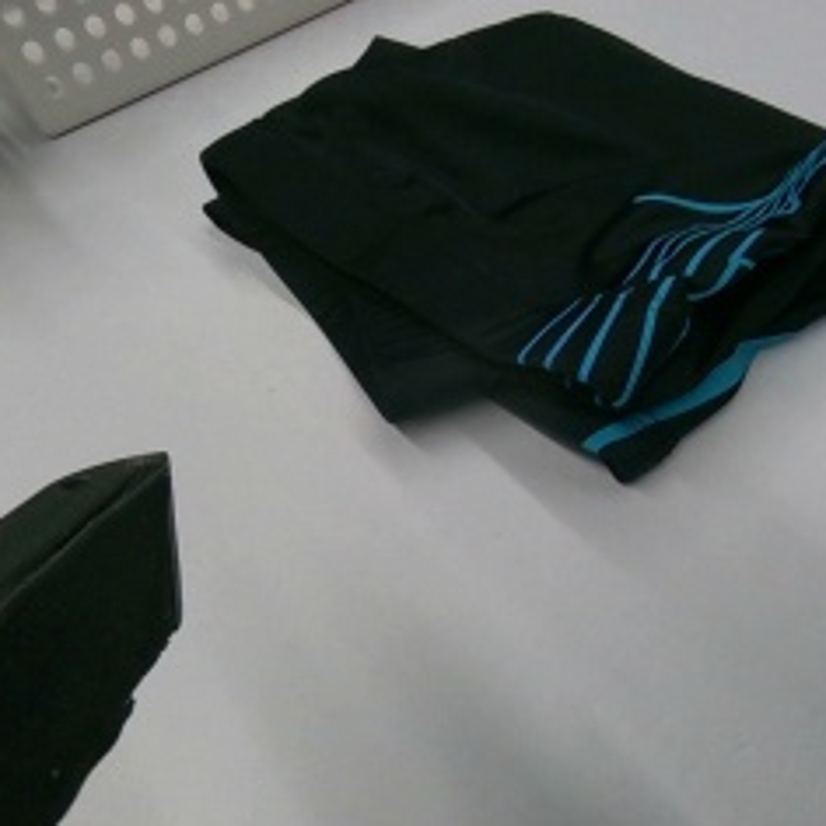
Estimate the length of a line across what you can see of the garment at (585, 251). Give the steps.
Real size ≈ 19.9 cm
Edges: (221, 138), (809, 322)
Size in the image = √((809 − 221)² + (322 − 138)²) = 616 px
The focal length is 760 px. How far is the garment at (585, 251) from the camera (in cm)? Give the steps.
Distance from the camera = focal length × real size / size in the image = 760 × 19.9 / 616 = 24.6 cm
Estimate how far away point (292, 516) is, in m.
0.199
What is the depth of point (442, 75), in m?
0.272
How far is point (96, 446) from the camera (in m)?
0.227
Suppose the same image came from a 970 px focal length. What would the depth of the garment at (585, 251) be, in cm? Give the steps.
Distance from the camera = focal length × real size / size in the image = 970 × 19.9 / 616 = 31.3 cm
